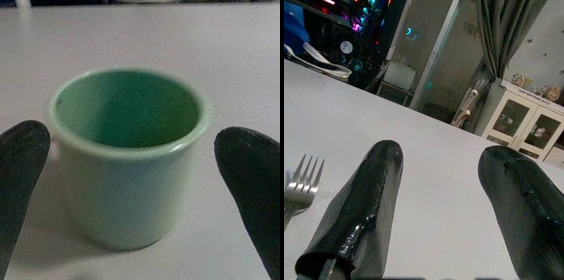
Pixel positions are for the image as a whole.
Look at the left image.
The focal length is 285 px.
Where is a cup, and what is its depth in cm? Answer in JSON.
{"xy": [124, 156], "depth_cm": 12.0}
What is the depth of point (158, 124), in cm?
19.1
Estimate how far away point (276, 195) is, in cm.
7.2
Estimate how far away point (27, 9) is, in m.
0.62
